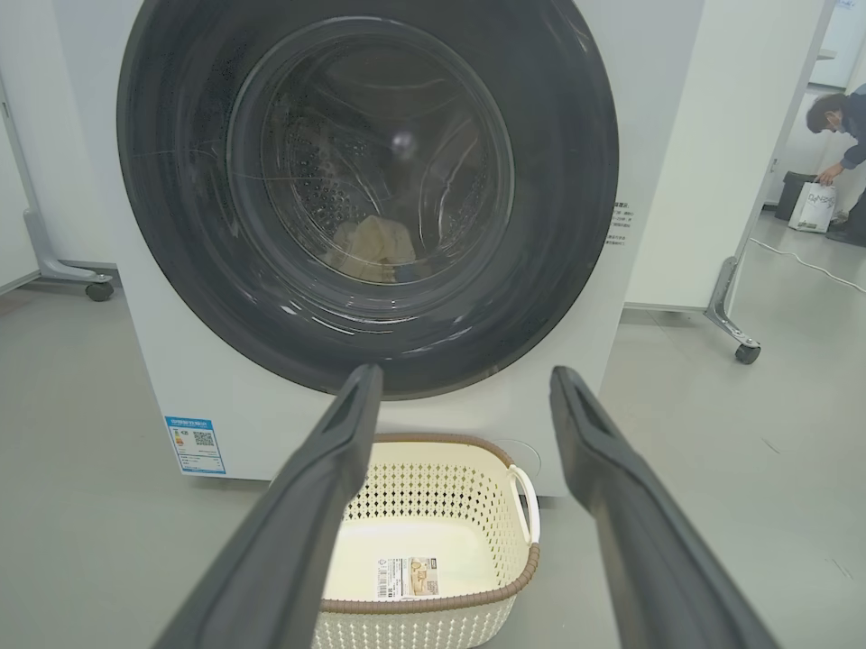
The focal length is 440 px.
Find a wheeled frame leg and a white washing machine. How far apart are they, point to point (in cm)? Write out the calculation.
Wheeled frame leg: pixel (718, 314), depth ~ 123.1 cm
White washing machine: pixel (469, 150), depth ~ 44.4 cm
Difference across the image ~ 73.4 cm
Depth difference = 123.1 - 44.4 = 78.7 cm
Distance = sqrt(difference across the image**2 + depth difference**2) = sqrt(73.4**2 + 78.7**2) = 107.6 cm
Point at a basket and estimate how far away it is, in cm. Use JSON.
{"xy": [433, 515], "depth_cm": 60.6}
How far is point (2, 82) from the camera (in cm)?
94.1
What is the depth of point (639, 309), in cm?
135.6
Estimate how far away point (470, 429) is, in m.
0.579
